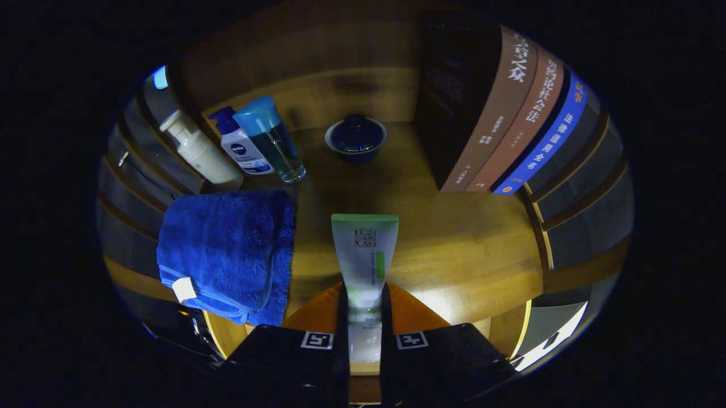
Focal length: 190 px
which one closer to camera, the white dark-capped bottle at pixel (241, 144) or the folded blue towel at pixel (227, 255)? Should be the folded blue towel.
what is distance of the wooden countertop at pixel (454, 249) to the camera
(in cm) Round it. 19 cm, roughly.
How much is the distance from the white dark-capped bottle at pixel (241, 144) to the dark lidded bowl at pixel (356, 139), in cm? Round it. 14 cm
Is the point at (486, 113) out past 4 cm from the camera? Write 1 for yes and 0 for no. 1
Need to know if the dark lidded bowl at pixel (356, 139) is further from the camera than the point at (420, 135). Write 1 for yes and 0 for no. 0
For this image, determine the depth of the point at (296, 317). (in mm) It's about 80 mm away.
